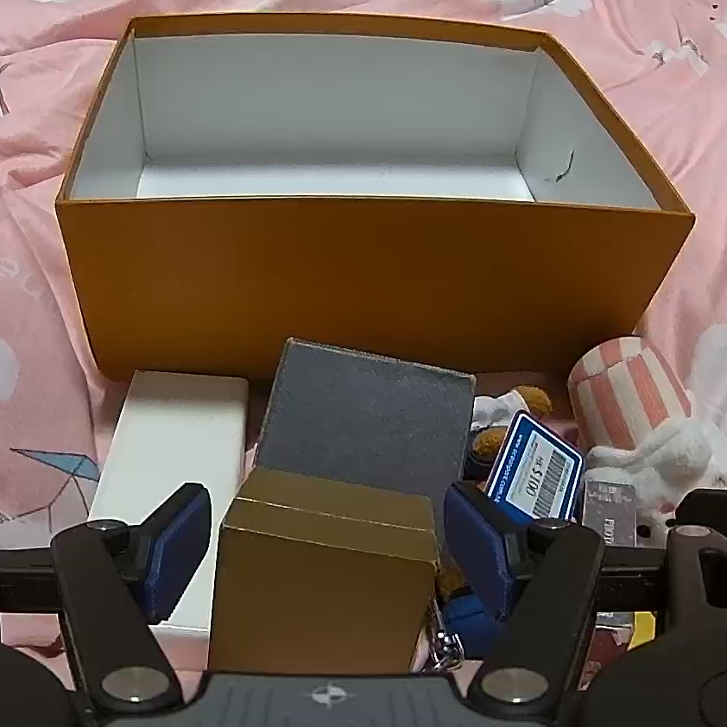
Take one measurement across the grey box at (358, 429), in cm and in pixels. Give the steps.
Real size ≈ 7.3 cm
Opposite edges: (269, 403), (463, 460)
Apparent size = sqrt((463 - 269)^2 + (460 - 403)^2) = 202 px
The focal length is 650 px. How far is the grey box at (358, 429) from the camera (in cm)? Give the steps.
Depth = focal length * real size / apparent size = 650 * 7.3 / 202 = 23.5 cm
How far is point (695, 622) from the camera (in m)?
0.065
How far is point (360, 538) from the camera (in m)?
0.167
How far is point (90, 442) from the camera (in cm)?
27.6
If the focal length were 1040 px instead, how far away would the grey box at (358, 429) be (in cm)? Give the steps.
Depth = focal length * real size / apparent size = 1040 * 7.3 / 202 = 37.6 cm
